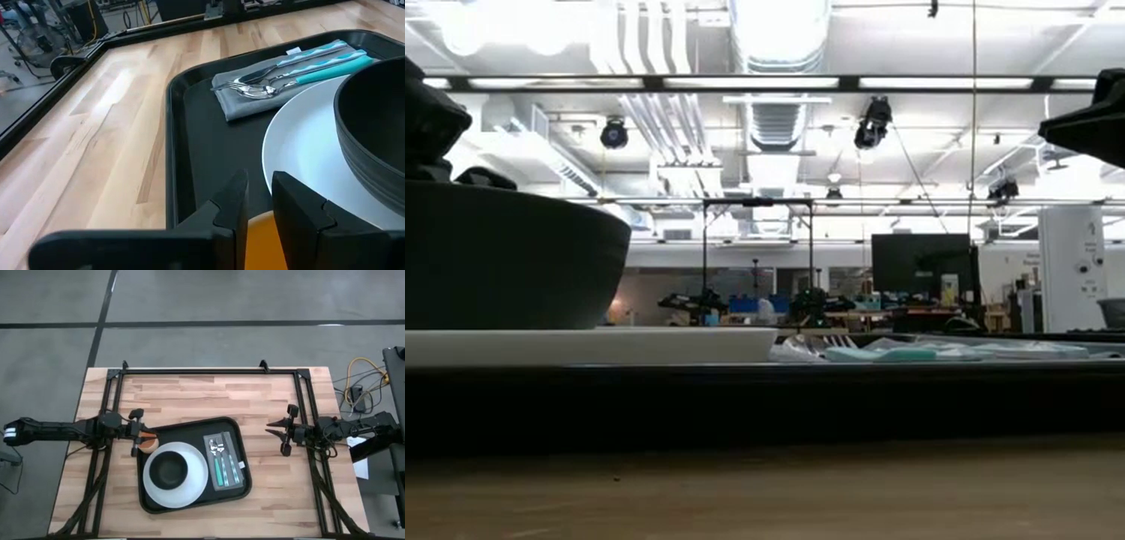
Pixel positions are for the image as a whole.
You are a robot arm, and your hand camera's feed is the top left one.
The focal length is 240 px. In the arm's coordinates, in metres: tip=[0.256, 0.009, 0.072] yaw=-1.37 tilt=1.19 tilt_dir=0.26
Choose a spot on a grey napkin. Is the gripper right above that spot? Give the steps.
Grey napkin: at (240, 107)
Where the gripper would land: (274, 252)
Offset right in the image: about -0.019 m
Offset up in the image: about 0.152 m
Image right, in the arm's axes = (cos(yaw), sin(yaw)) = (cos(-1.37), sin(-1.37)) = (0.199, -0.980)
Image up, in the arm's axes = (-sin(yaw), cos(yaw)) = (0.980, 0.199)
Move = offset right * image right + offset up * image up = -0.019 * (0.199, -0.980) + 0.152 * (0.980, 0.199) = (0.145, 0.049) m
Target = tip + move = (0.256, 0.009) + (0.145, 0.049) = (0.401, 0.058) m
Distance to move = sqrt(0.145^2 + 0.049^2) = 0.153 m
Lined up (within 0.02 m)? 0.153 >= 0.02, so no
